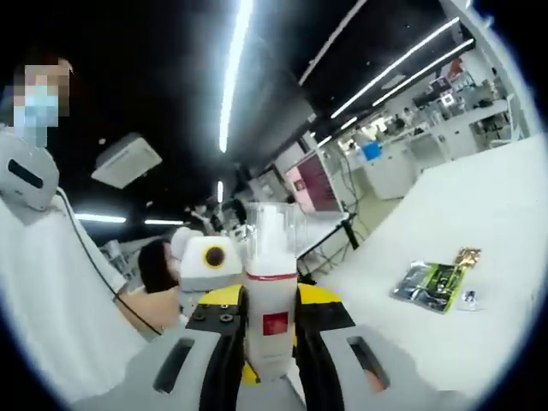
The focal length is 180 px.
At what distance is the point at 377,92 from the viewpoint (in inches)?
145.57

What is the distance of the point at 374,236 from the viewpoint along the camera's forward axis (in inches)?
23.04

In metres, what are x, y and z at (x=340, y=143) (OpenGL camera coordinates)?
(2.001, 1.826, -4.743)

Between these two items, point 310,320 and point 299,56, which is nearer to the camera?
point 310,320

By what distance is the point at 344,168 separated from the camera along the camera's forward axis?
3427 millimetres

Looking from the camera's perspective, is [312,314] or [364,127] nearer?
[312,314]

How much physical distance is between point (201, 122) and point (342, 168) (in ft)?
9.16

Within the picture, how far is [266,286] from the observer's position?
98 millimetres

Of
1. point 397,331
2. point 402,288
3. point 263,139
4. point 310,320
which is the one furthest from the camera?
point 263,139

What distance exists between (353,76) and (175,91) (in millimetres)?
3682

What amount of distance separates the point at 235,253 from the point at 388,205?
2.97m

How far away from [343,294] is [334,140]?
17.115 feet

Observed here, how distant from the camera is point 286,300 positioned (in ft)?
0.32

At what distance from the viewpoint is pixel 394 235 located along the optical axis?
50.6 centimetres

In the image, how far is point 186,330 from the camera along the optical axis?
0.06 metres

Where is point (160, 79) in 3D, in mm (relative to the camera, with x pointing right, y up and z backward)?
(-1190, 1375, -1315)

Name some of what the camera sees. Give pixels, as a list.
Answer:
- green sachet pack [432,285]
- gold wrapper [467,255]

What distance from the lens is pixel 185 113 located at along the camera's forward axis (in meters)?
2.05
